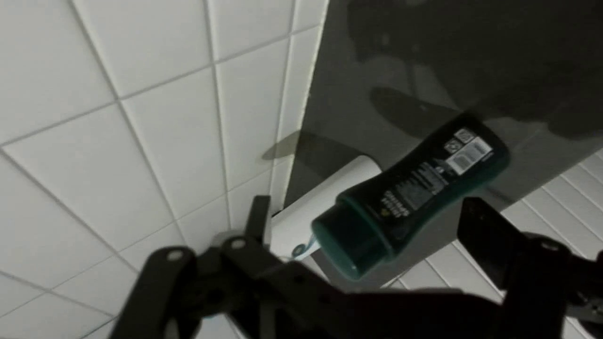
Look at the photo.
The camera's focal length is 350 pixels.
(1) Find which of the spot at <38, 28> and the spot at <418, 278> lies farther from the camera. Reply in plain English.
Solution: The spot at <418, 278>.
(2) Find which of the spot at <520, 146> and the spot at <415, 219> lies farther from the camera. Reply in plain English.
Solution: The spot at <520, 146>.
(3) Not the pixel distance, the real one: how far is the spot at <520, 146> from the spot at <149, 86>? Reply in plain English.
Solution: Roughly 258 millimeters in a straight line.
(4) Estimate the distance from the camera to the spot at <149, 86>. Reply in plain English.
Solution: The camera is 257 millimeters from the spot at <149, 86>.
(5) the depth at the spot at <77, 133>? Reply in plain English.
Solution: 247 millimeters.
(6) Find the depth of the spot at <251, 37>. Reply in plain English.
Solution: Somewhere near 284 millimeters.
